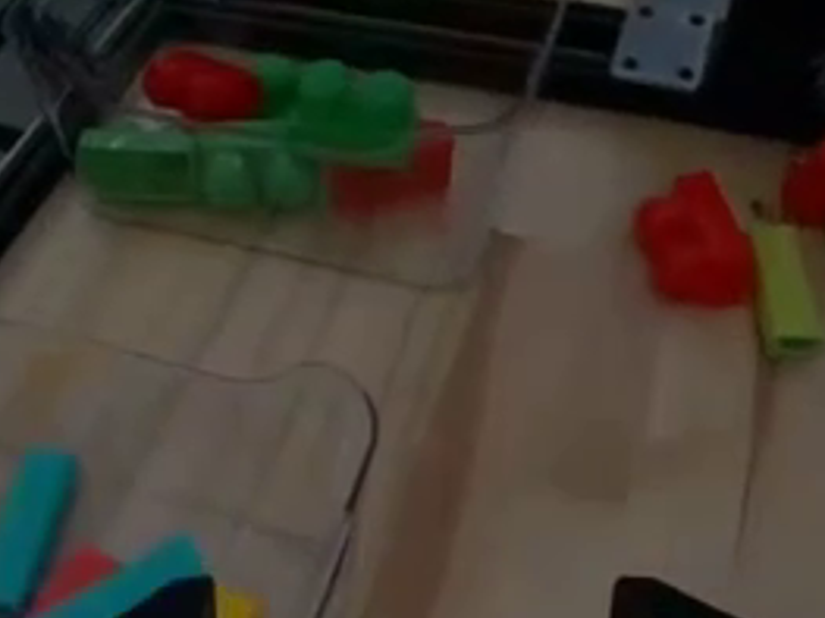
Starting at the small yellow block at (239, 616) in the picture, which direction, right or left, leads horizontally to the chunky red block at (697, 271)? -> Right.
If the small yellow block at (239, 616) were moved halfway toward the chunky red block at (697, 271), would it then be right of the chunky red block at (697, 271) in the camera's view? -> No.
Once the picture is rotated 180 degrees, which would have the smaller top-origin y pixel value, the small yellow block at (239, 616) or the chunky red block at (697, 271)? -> The small yellow block.
